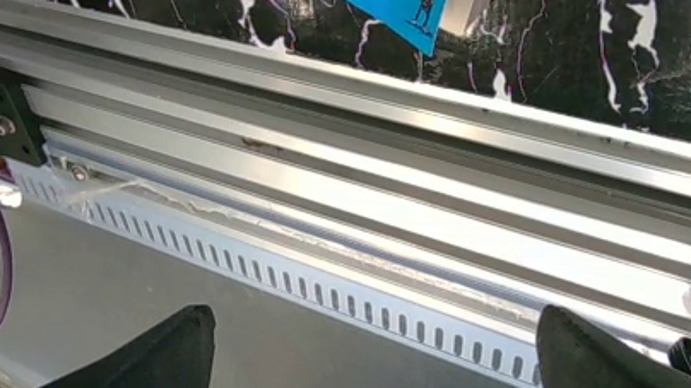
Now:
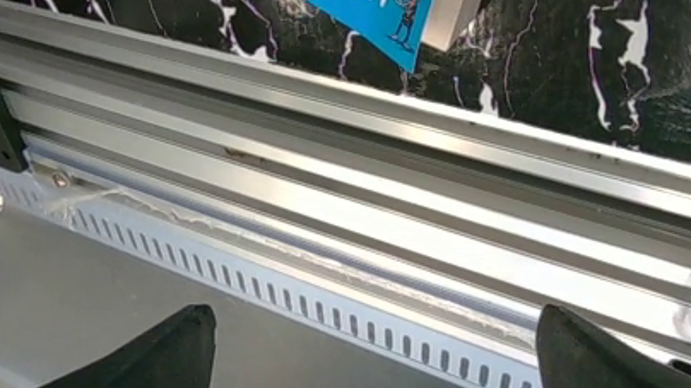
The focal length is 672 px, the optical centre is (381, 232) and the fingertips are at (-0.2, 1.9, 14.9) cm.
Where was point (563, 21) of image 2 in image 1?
[575, 6]
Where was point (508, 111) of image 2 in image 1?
[521, 96]
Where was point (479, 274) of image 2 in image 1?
[493, 258]
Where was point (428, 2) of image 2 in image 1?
out of view
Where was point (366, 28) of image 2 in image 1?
[386, 14]
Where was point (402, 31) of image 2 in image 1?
[421, 16]
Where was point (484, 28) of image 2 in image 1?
[498, 14]
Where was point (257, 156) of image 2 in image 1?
[274, 145]
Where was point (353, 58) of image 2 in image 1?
[369, 47]
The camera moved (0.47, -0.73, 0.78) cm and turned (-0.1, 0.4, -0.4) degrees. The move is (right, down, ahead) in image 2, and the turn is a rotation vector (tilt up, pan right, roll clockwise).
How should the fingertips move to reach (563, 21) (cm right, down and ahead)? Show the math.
Match in image 1: (575, 6)
Lens distortion: small
With the camera's turn undone = (575, 6) rotated by (0.1, -0.4, 0.4) degrees = (572, 6)
Disparity in y = 6 - 21 = -15 px
Pixels from centre = 6 - 232 = -226 px
Depth = (focal length * move down - pixels from centre * move ahead) / disparity = (672 * (-0.73) - (-226) * 0.78) / (-15) = (-490.56 - (-176.28)) / (-15) = -314.28 / (-15) = 21.0 cm
Right of the camera = (x - centre x) * depth / focal length = (563 - 381) * 21.0 / 672 = 5.7 cm
Down from the camera = (y - centre y) * depth / focal length = (21 - 232) * 21.0 / 672 = -6.6 cm
From the fingertips = (right, down, depth) - fingertips = (5.7, -6.6, 21.0) - (-0.2, 1.9, 14.9) = (5.9, -8.5, 6.1) cm
Would closing now pinch that exact spot? no
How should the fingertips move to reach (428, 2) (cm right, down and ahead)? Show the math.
Match in image 1: out of view, so can't triangulate
Estimated depth ≈ 18.2 cm
Right of the camera = (x - centre x) * depth / focal length = (428 - 381) * 18.2 / 672 = 1.3 cm
Down from the camera = (y - centre y) * depth / focal length = (2 - 232) * 18.2 / 672 = -6.2 cm
From the fingertips = (right, down, depth) - fingertips = (1.3, -6.2, 18.2) - (-0.2, 1.9, 14.9) = (1.5, -8.1, 3.3) cm
Would closing now pinch that exact spot? no
